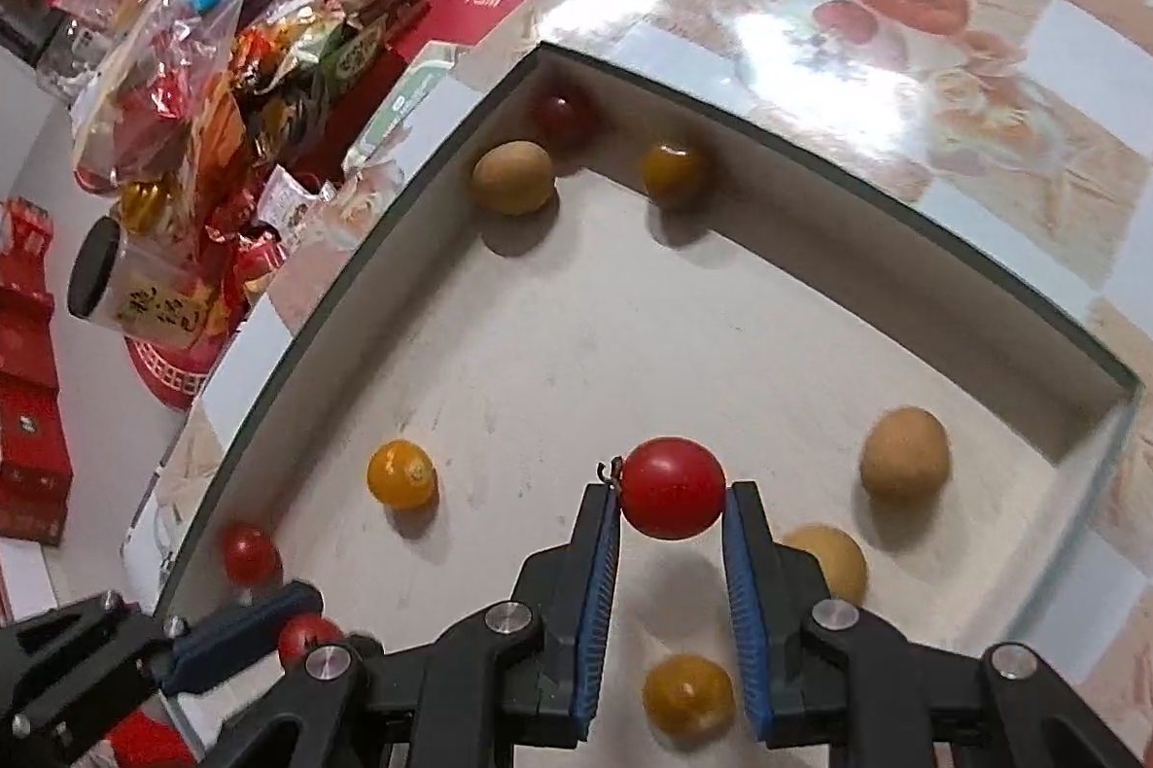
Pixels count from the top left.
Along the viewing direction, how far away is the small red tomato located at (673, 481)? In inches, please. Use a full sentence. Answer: From where the picture was taken, the small red tomato located at (673, 481) is about 4.5 in away.
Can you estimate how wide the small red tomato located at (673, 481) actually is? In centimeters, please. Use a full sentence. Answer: The physical width of the small red tomato located at (673, 481) comes out to 2.1 cm.
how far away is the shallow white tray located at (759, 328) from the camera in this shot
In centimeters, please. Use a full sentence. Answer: Looking through the camera, the shallow white tray located at (759, 328) is about 17.0 cm away.
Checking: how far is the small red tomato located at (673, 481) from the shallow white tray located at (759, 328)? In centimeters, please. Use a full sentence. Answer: The 3D distance between the small red tomato located at (673, 481) and the shallow white tray located at (759, 328) comes to 6.9 cm.
